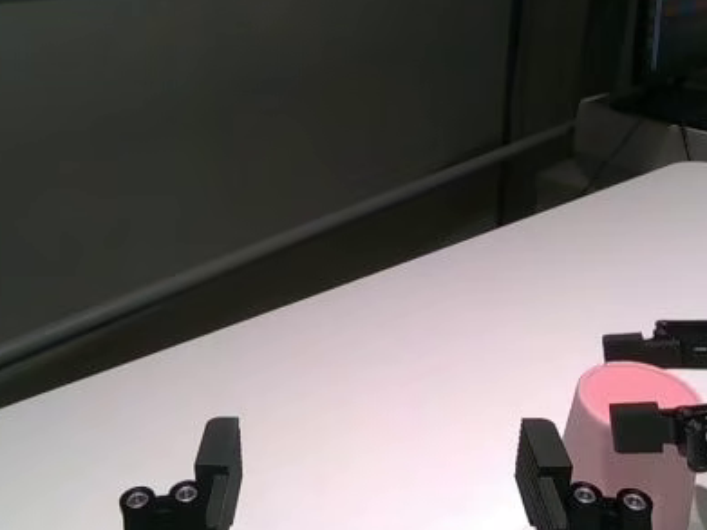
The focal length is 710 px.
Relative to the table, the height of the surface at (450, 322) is 0.0 in.
